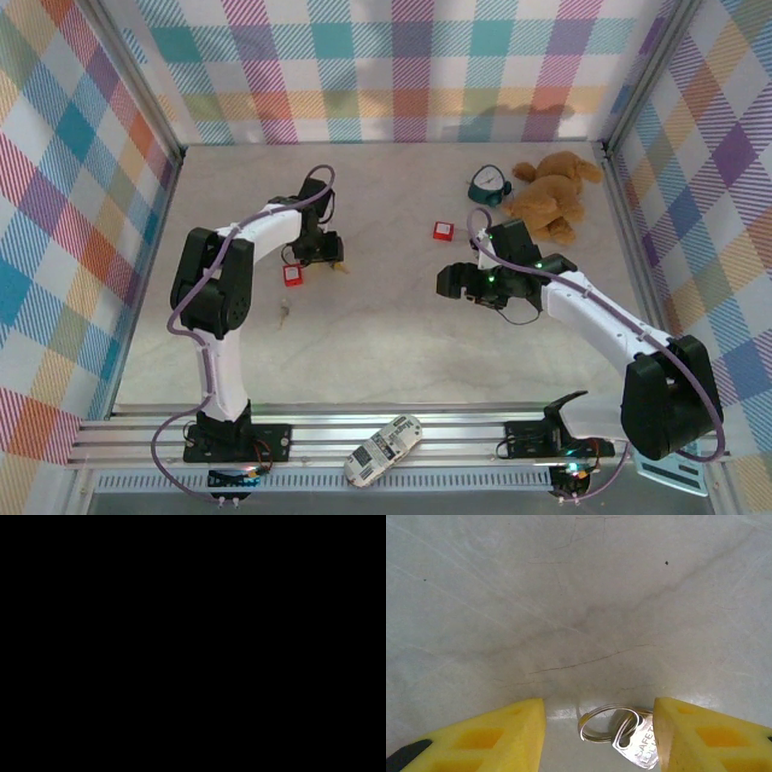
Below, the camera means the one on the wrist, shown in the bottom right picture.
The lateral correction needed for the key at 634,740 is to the right.
